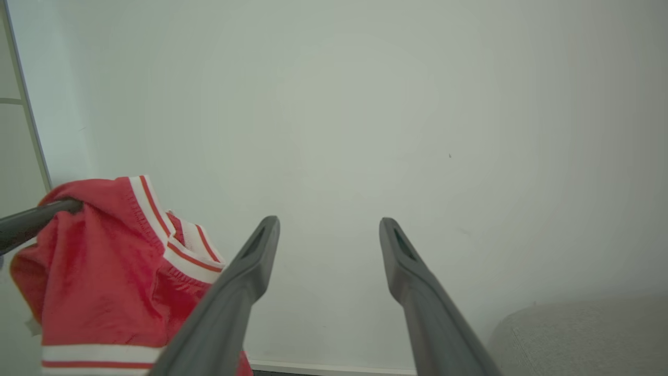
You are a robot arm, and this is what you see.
The actual distance between the held garment at (x=104, y=260) and the point at (x=542, y=144) is close to 65.1 cm.
The difference in camera distance, the point at (x=267, y=183) minus the point at (x=542, y=144), is 16.7 cm.
The vector from the point at (x=368, y=208) to the point at (x=267, y=183) has a length of 25.6 cm.
The photo places the held garment at (x=104, y=260) at a depth of 17.9 cm.
Looking through the camera, the point at (x=597, y=338) is about 30.4 cm away.
The distance between the camera and the point at (x=377, y=347) comes out to 66.3 cm.
From the viewpoint of this photo, the point at (x=368, y=208) is 58.2 cm away.
